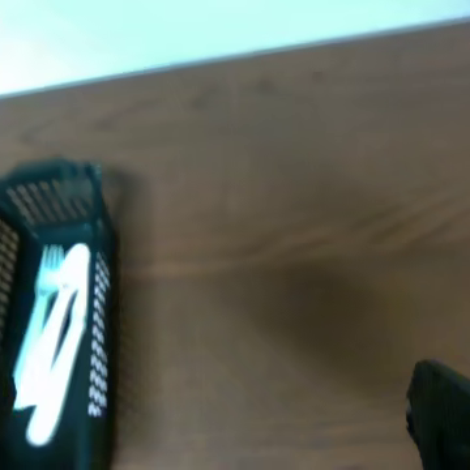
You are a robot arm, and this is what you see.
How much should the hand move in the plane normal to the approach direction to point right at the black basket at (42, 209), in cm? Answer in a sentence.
It's 18 cm to the left and 9 cm down.
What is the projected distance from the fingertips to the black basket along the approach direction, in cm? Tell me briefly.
Estimated 35 cm.
